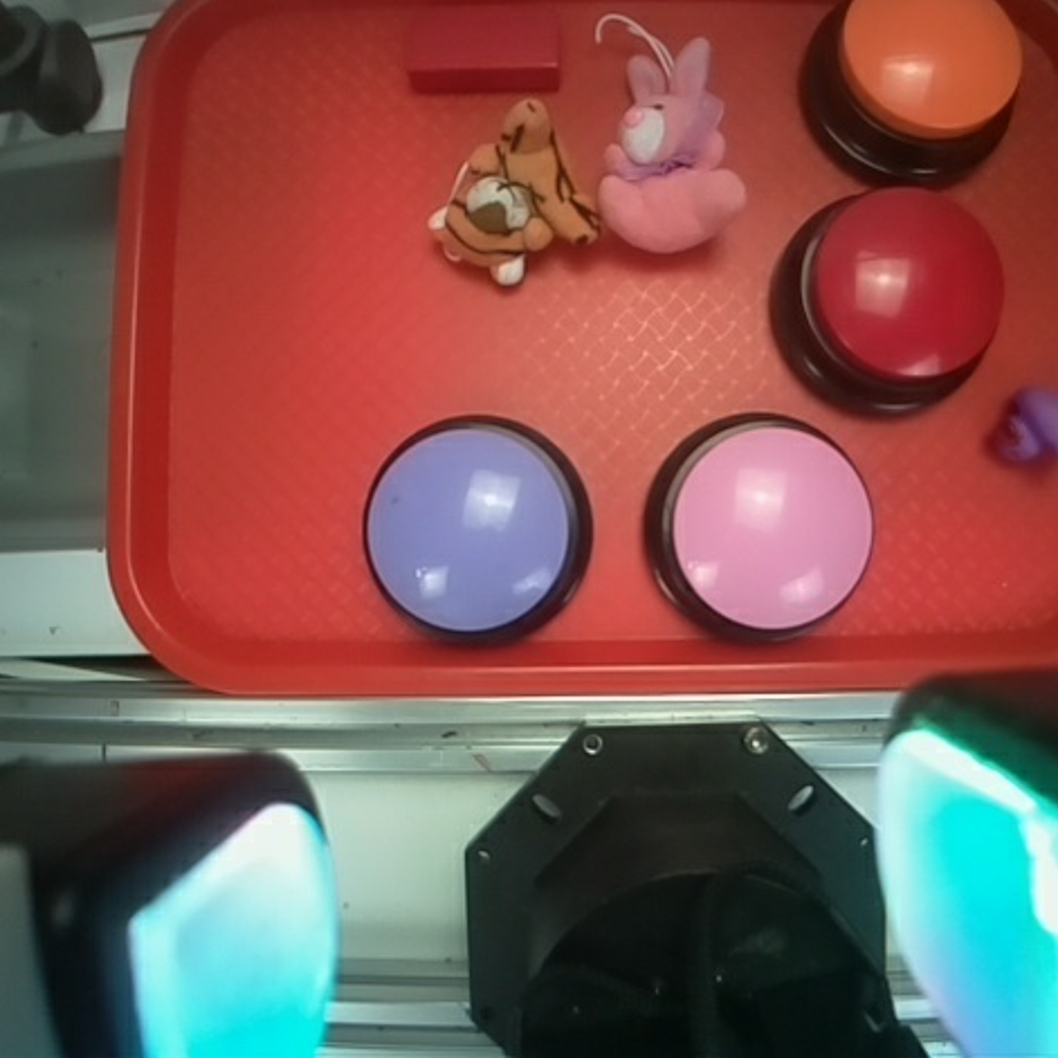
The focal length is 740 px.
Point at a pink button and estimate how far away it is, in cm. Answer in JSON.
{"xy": [762, 529], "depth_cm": 25.6}
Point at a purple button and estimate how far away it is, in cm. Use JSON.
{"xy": [477, 529], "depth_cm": 25.1}
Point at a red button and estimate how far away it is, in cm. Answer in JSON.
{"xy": [899, 293], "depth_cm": 25.7}
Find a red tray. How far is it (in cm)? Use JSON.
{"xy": [178, 362], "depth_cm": 28.6}
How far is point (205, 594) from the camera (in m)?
0.282
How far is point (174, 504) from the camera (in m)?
0.283
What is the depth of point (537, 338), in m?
0.288
